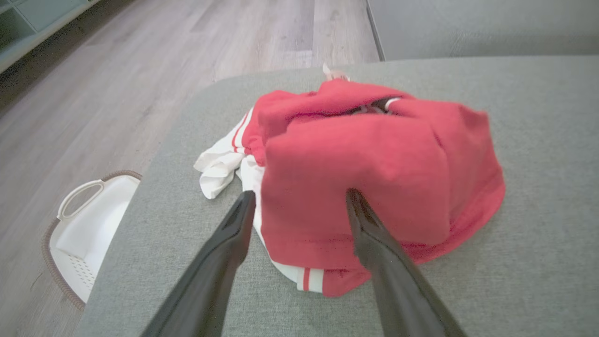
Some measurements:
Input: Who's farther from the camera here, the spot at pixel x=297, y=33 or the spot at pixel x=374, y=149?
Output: The spot at pixel x=297, y=33
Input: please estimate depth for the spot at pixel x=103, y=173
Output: 74.8 cm
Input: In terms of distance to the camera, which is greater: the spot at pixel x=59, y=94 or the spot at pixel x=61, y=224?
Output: The spot at pixel x=59, y=94
